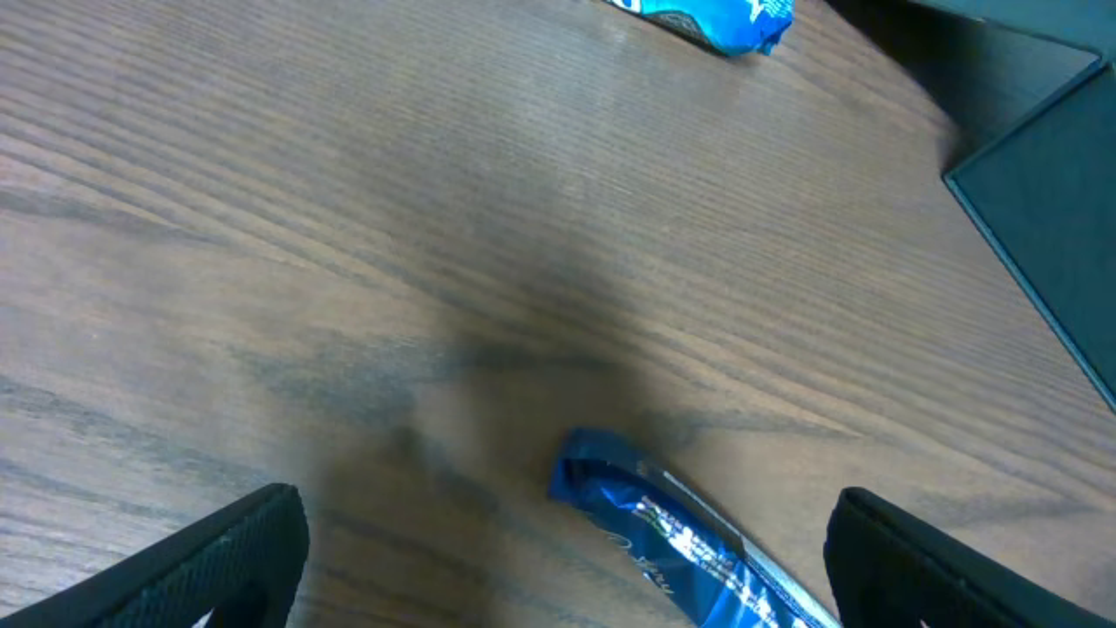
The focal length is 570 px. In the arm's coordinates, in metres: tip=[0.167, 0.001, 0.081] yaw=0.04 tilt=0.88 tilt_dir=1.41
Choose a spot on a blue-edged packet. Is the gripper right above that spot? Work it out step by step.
Blue-edged packet: pixel (694, 557)
Spot straight below the gripper: (484, 533)
Offset right in the image ~ 0.066 m
Offset up in the image ~ -0.007 m
Image right, in the arm's axes = (cos(yaw), sin(yaw)) = (cos(0.04), sin(0.04)) = (0.999, 0.040)
Image up, in the arm's axes = (-sin(yaw), cos(yaw)) = (-0.040, 0.999)
Move = offset right * image right + offset up * image up = 0.066 * (0.999, 0.040) + (-0.007) * (-0.040, 0.999) = (0.066, -0.004) m
Goal = tip + move = (0.167, 0.001) + (0.066, -0.004) = (0.233, -0.003) m
Distance to move = sqrt(0.066**2 + (-0.004)**2) = 0.066 m
Lined up (within 0.02 m)? 0.066 >= 0.02, so no
